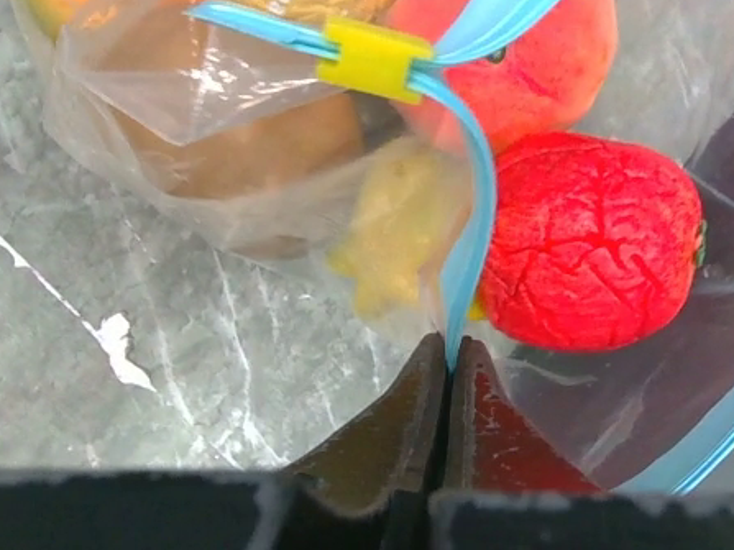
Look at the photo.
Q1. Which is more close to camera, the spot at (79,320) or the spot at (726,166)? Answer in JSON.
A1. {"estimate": "spot at (79,320)"}

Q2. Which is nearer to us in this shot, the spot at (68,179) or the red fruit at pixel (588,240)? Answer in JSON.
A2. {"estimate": "red fruit at pixel (588,240)"}

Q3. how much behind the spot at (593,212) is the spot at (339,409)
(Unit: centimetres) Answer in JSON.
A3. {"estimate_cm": 14}

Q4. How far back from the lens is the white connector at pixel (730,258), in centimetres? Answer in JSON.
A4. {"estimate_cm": null}

